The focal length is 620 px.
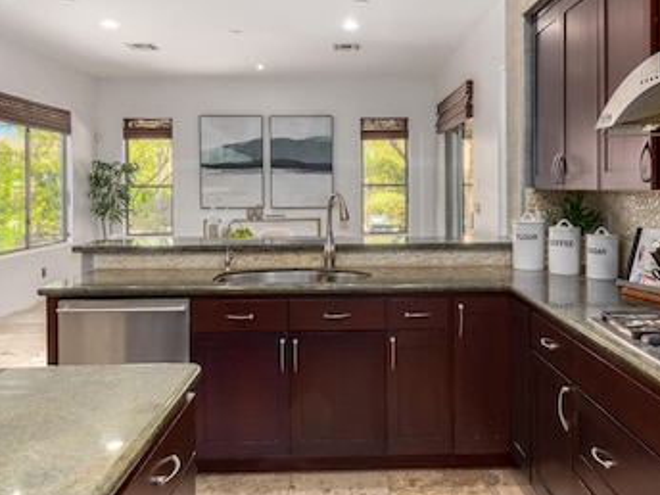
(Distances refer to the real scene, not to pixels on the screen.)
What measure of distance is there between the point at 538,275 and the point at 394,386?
907mm

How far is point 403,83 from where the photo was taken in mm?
8006

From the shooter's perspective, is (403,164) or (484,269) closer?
(484,269)

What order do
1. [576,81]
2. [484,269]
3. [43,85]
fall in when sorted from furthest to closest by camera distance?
1. [43,85]
2. [484,269]
3. [576,81]

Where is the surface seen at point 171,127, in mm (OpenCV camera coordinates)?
(-2072, -1598, 8150)

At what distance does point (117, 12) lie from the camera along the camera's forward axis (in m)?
5.04

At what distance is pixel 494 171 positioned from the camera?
4.98 m

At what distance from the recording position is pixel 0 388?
4.90ft

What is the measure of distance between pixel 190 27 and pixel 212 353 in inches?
144

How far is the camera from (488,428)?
2.92m

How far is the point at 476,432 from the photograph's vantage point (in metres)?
2.93

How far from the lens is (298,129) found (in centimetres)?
807

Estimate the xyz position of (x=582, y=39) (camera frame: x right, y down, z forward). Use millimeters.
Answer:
(1073, -883, 2483)

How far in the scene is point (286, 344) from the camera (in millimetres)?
2869

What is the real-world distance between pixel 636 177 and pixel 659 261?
350 mm

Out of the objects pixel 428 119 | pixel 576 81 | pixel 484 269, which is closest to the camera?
pixel 576 81

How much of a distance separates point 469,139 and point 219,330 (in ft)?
12.9

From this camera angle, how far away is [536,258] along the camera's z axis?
3159 millimetres

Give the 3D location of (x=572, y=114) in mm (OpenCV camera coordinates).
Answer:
(1083, -594, 2638)

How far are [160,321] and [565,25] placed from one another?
7.46 feet

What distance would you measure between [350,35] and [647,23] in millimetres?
4093

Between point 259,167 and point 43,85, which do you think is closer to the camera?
point 43,85
